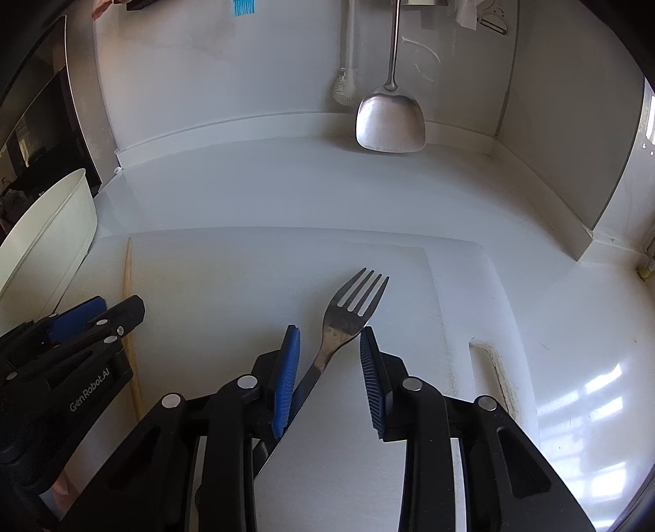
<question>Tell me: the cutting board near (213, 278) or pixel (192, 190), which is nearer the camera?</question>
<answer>The cutting board near (213, 278)</answer>
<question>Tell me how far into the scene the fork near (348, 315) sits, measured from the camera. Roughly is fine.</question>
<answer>Roughly 14 centimetres</answer>
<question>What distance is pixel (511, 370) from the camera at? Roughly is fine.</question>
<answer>Roughly 12 centimetres</answer>
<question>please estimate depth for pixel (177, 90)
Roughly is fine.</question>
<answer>Roughly 27 centimetres</answer>
